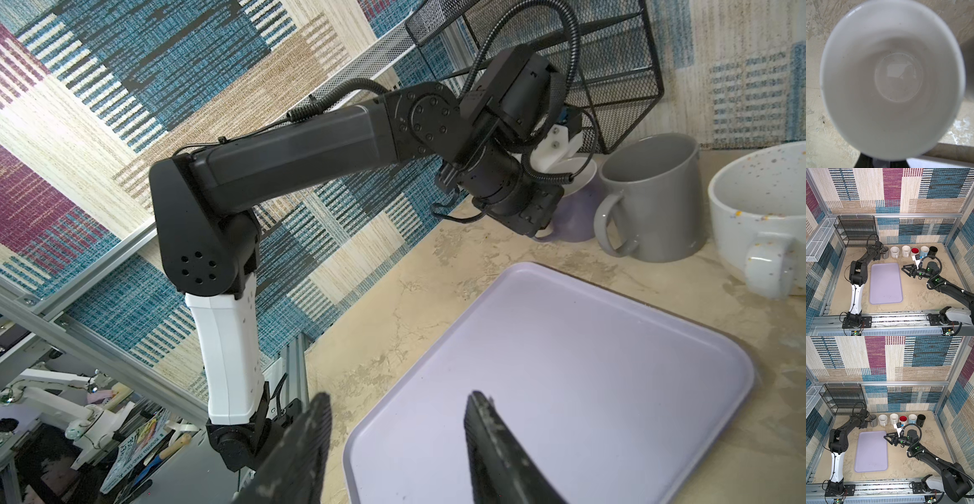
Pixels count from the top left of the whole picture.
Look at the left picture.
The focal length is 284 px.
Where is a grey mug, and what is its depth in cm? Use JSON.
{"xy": [646, 201], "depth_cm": 29.1}
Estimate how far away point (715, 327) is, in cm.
26.2
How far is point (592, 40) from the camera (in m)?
0.46
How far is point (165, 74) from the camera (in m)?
0.54
